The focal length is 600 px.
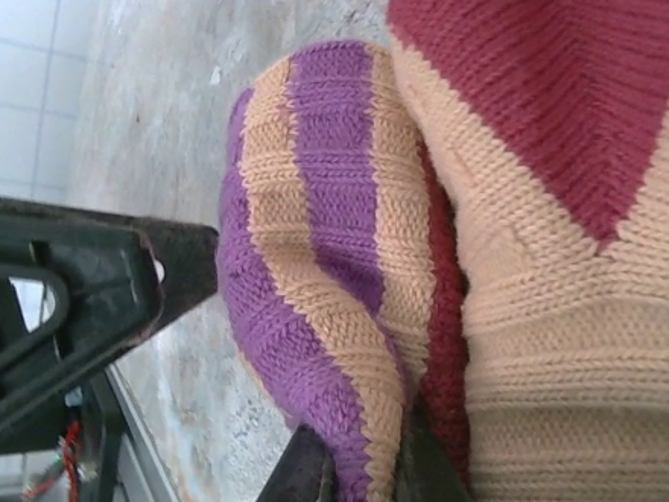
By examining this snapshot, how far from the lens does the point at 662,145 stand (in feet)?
0.214

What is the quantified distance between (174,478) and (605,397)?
21.7cm

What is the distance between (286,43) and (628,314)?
0.147 m

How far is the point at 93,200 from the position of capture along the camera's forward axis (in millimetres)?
477

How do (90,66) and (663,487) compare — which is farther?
(90,66)

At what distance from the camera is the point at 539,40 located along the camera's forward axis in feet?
0.236

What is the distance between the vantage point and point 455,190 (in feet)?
0.269

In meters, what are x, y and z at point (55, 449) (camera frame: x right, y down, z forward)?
(-0.176, 0.125, 0.385)

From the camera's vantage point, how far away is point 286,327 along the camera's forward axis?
86 mm

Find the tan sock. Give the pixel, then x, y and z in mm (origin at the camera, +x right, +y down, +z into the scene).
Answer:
[649,356], at (36, 12, 67)

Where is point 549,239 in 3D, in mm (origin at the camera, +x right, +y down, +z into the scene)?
(26, -1, 72)

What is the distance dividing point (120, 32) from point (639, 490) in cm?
45.8

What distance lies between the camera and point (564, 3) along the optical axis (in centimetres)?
7.2

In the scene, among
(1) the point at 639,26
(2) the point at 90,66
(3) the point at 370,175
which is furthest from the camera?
(2) the point at 90,66

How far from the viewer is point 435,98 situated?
0.262 feet

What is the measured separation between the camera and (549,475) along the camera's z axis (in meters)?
0.076

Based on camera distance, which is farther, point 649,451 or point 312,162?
point 312,162
